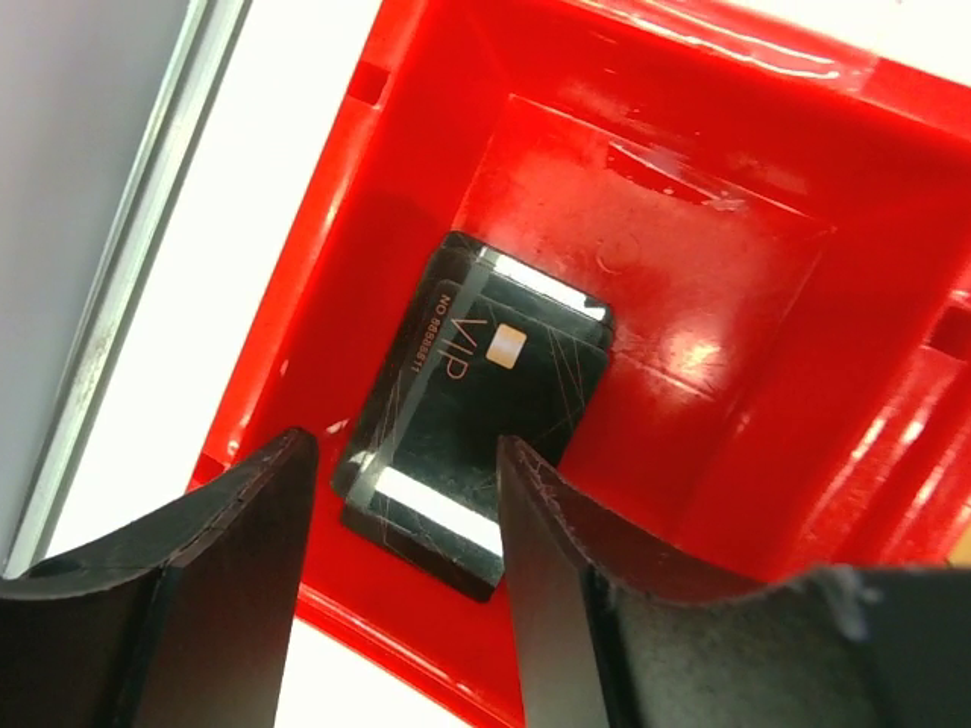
> The red tray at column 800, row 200 is how far from the camera, in centimeters? Roughly is fine.
Roughly 16 centimeters from the viewpoint.
> How far forward of the tool tip is the black card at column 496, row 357, along the tool axis, in centimeters? Roughly is fine.
Estimated 4 centimeters.
> For alignment with the red tray, what lateral step should the arm take, in centimeters? Roughly is fine.
Looks like 10 centimeters to the right.
> The black card: left or right of the hand?
Going by the photo, right.
